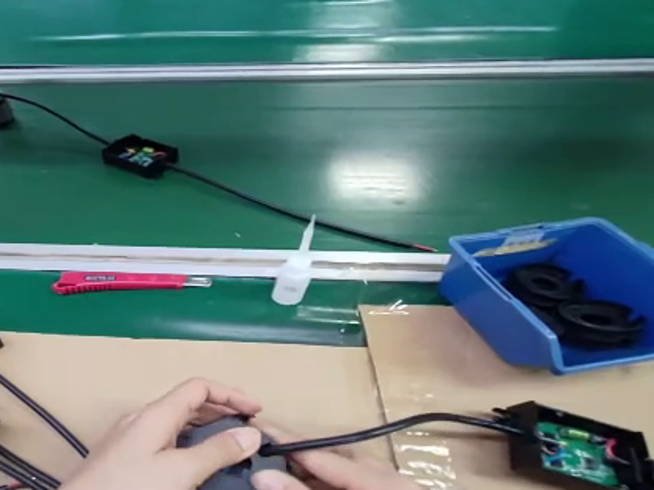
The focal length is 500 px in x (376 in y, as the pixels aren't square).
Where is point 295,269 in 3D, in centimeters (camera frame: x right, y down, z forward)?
(-2.4, 2.3, 38.4)

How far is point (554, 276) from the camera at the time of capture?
0.47 meters

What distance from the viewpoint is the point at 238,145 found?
127.5cm

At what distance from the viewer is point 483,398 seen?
380 mm

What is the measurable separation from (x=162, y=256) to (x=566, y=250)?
31.5cm

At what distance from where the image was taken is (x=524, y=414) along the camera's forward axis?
13.86 inches

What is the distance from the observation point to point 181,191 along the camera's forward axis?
53.4 centimetres

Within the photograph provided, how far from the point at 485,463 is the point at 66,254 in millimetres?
364

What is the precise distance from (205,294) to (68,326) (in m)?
0.12

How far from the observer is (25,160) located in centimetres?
56.1

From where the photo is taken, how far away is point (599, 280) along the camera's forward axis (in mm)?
461

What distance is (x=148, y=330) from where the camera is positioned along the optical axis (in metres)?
0.36

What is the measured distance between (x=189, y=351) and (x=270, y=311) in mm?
79

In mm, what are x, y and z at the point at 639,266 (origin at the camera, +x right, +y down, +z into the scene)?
(196, 25, 439)

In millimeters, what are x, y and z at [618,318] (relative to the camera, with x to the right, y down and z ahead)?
(188, 72, 437)

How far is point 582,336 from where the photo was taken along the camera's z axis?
0.41 m
